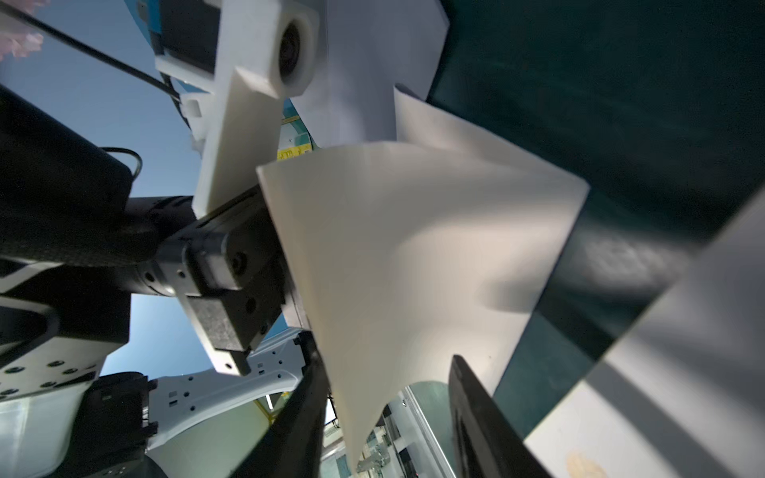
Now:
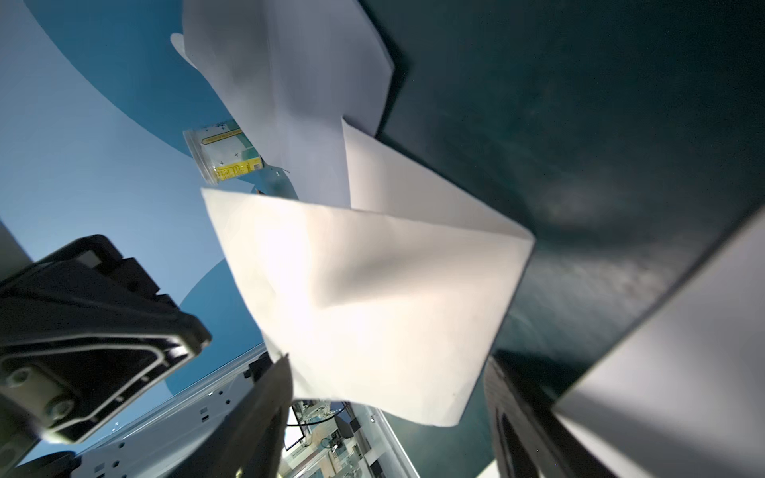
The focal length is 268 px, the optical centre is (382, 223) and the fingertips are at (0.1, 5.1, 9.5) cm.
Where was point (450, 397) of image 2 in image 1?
[485, 360]
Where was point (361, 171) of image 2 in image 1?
[411, 137]
